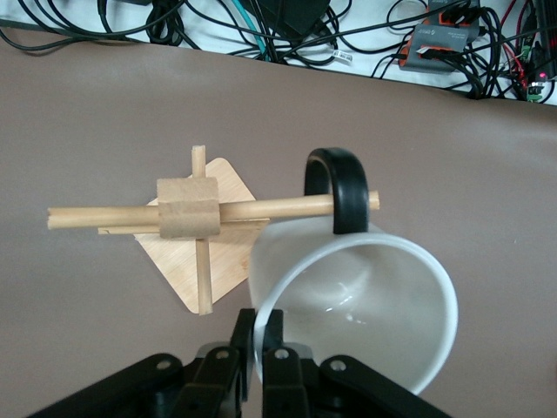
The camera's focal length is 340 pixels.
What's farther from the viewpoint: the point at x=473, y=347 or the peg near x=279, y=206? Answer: point at x=473, y=347
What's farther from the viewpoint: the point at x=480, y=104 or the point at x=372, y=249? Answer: point at x=480, y=104
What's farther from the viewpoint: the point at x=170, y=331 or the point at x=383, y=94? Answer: point at x=383, y=94
